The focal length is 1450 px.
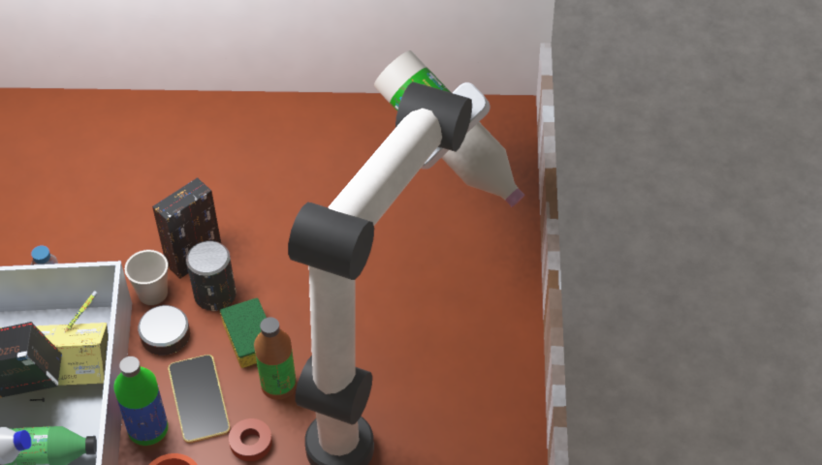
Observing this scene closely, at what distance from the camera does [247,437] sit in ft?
7.767

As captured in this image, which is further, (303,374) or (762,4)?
(762,4)

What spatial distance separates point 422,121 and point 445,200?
1.862 feet

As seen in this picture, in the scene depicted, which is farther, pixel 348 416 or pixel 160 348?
pixel 160 348

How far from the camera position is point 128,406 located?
7.448ft

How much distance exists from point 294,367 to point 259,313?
5.50 inches

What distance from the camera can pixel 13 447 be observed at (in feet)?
7.283

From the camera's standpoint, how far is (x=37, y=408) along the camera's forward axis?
240.4 centimetres

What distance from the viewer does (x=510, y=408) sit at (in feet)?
7.862

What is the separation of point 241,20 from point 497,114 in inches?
20.54

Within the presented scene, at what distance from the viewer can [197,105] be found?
2.842 m

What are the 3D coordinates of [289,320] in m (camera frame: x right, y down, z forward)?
(-0.210, 0.152, 2.514)

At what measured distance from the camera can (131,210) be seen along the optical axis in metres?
2.674

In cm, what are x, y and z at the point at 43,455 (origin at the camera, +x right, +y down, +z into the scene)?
(-57.9, 35.2, 228.8)

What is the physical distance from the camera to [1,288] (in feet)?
8.126

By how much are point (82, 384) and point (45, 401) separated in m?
0.067
